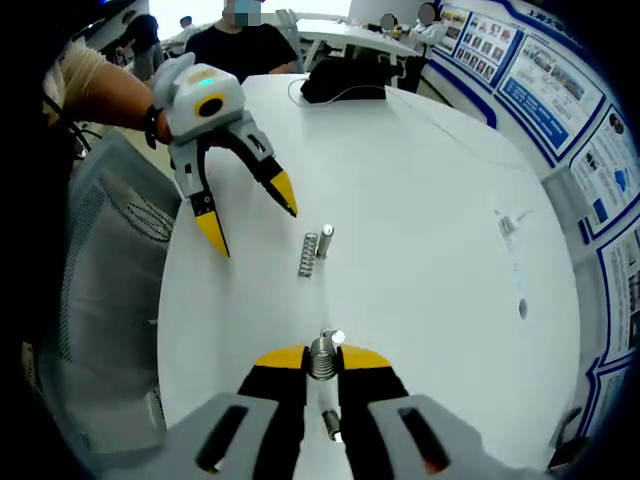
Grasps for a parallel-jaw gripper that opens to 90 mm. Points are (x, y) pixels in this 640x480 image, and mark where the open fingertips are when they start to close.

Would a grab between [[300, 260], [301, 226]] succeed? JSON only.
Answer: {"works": false, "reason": "misses"}

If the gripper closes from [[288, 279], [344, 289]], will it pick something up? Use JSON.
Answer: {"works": false, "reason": "misses"}

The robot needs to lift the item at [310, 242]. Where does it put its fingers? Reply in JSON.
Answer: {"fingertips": [[315, 261], [319, 224]]}

